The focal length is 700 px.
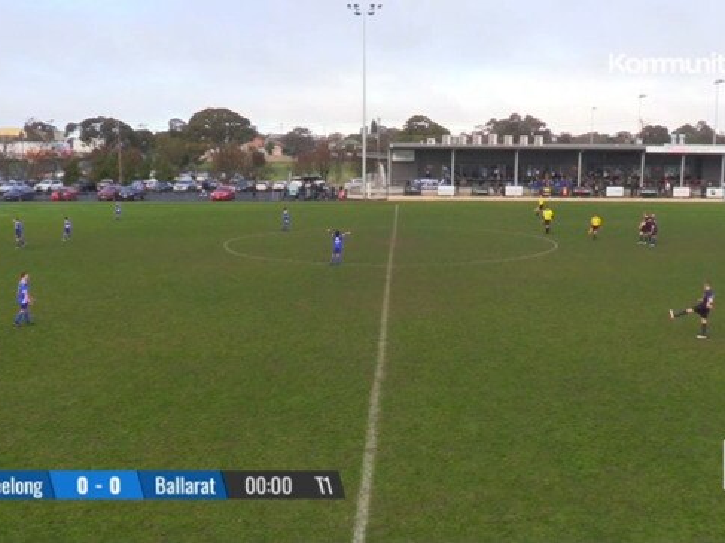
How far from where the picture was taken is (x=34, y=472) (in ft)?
34.9

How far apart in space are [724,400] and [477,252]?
20926 millimetres

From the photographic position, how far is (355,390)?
1388cm

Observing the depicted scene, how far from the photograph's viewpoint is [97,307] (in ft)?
71.8

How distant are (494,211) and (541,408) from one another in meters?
46.7

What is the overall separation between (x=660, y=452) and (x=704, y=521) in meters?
2.01

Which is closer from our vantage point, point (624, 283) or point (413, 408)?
point (413, 408)

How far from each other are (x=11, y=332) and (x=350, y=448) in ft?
39.2

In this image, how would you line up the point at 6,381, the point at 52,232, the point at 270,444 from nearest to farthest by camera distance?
the point at 270,444 → the point at 6,381 → the point at 52,232

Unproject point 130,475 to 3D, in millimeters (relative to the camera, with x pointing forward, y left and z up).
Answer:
(10405, 3412, -3002)

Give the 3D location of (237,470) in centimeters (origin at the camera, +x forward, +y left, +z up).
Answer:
(1056, 188, -300)

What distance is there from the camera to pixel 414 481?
10.1 meters

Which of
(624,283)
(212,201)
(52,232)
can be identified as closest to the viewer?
(624,283)

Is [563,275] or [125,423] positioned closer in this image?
[125,423]

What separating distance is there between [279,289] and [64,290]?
294 inches

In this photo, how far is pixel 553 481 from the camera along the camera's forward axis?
10.0 metres

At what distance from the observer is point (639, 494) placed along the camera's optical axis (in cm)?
964

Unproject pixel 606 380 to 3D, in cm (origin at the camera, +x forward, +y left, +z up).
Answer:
(1430, -507, -226)

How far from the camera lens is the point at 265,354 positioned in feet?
53.7

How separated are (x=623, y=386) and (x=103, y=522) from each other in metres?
9.90

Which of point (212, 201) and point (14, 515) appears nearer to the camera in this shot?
point (14, 515)

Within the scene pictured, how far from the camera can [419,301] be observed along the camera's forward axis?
2215 cm

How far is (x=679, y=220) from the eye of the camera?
50787 mm
